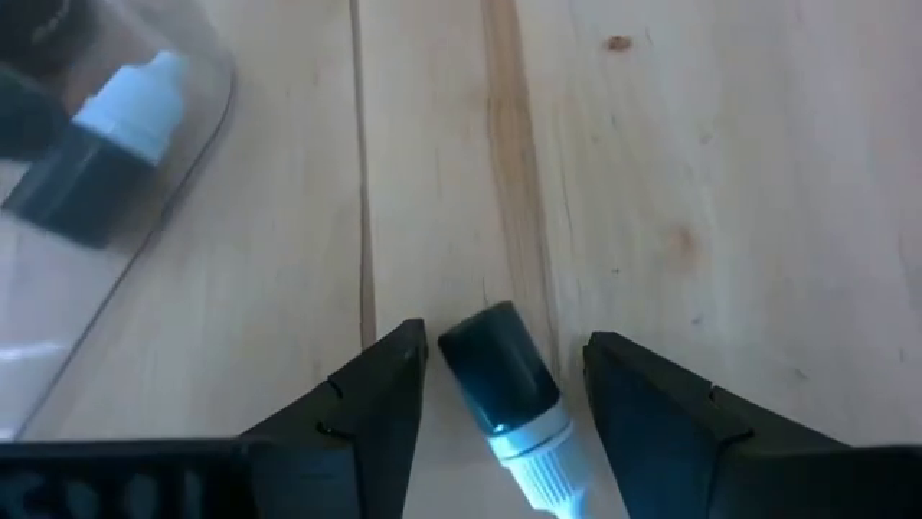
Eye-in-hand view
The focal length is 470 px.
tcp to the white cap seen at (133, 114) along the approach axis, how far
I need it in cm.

1.1 cm

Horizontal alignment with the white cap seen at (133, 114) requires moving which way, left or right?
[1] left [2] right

1

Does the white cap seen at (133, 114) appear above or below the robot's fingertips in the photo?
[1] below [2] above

2

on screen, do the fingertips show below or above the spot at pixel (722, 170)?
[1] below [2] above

1

